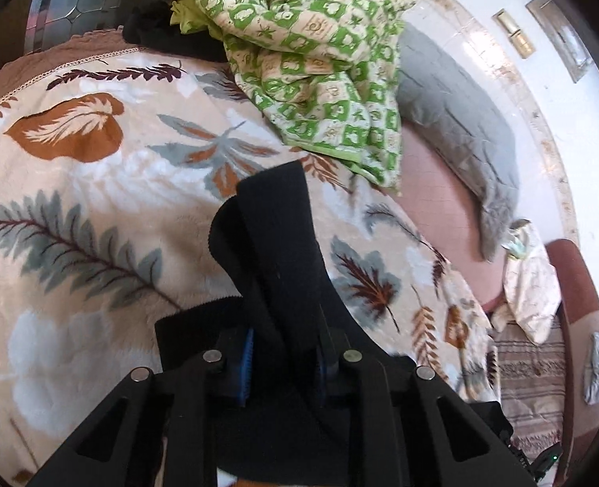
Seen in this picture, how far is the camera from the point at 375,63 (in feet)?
1.064

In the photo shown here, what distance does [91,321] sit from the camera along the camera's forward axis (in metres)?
0.107

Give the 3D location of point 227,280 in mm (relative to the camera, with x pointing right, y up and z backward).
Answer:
(-57, -30, -187)

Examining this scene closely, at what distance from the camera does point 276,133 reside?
33.1cm

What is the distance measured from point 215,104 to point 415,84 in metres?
0.376

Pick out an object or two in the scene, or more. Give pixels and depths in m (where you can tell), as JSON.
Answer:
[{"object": "grey pillow", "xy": [460, 117], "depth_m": 0.369}, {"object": "green patterned quilt", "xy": [325, 79], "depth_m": 0.314}, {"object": "black pants", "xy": [279, 240]}, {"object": "leaf-print blanket", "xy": [96, 233], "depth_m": 0.133}]

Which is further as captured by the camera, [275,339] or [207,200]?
[207,200]

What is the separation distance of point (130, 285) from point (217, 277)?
0.069 m

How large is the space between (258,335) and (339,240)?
0.732ft

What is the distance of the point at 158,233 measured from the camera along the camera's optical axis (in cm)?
16.6

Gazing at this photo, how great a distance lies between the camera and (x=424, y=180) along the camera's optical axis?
0.499m

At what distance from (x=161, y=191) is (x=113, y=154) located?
6.6 centimetres

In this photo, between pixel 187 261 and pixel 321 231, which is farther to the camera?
pixel 321 231

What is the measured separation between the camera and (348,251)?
311mm

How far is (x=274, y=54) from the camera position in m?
0.297

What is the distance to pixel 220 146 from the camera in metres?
0.255

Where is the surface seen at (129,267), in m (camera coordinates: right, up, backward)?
(-0.119, -0.017, -0.141)

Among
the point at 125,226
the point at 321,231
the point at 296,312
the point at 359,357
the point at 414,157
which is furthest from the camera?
the point at 414,157
